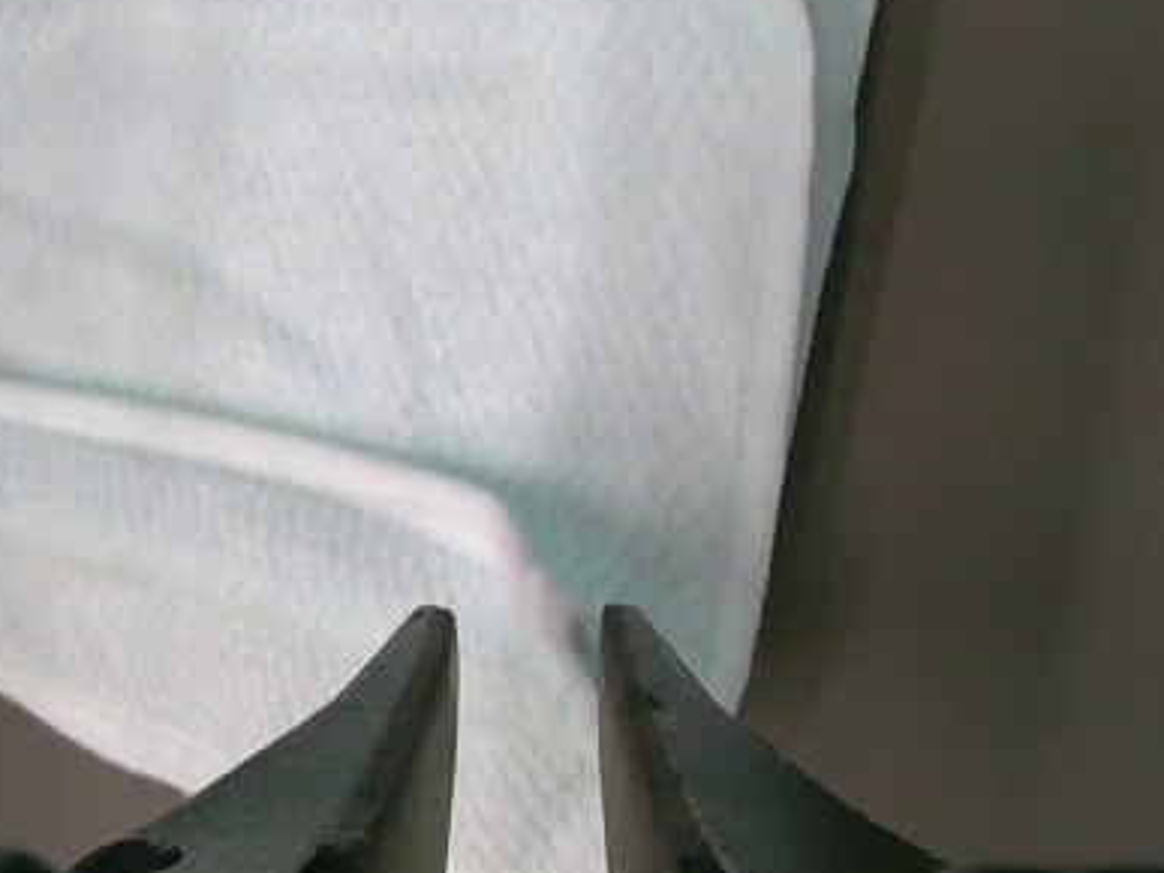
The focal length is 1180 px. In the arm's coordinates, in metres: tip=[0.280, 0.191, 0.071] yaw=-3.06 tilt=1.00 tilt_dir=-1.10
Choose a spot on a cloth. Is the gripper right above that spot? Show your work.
Cloth: pixel (359, 91)
Going straight down, the gripper lands at: (694, 597)
Offset right in the picture ≈ -0.070 m
Offset up in the picture ≈ 0.094 m
Picture right, in the arm's axes = (cos(yaw), sin(yaw)) = (cos(-3.06), sin(-3.06)) = (-0.997, -0.082)
Picture up, in the arm's axes = (-sin(yaw), cos(yaw)) = (0.082, -0.997)
Move = offset right × picture right + offset up × picture up = -0.070 × (-0.997, -0.082) + 0.094 × (0.082, -0.997) = (0.077, -0.088) m
Goal = tip + move = (0.280, 0.191) + (0.077, -0.088) = (0.357, 0.103) m
Length of the move = √(0.077² + (-0.088)²) = 0.117 m
Lined up (within 0.02 m)? 0.117 ≥ 0.02, so no
